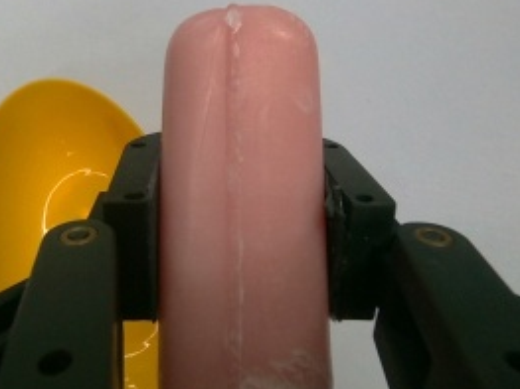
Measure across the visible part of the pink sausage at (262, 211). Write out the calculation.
True span ≈ 3.2 cm
Opposite edges: (161, 211), (321, 211)
Apparent span = 321 - 161 = 160 px
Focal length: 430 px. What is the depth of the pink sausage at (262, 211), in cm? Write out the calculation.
Distance from the camera = focal length * true span / apparent span = 430 * 3.2 / 160 = 8.6 cm
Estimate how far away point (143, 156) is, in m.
0.098
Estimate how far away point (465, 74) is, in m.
0.230
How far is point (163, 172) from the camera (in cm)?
9.0
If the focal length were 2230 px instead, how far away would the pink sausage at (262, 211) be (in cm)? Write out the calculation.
Distance from the camera = focal length * true span / apparent span = 2230 * 3.2 / 160 = 44.6 cm
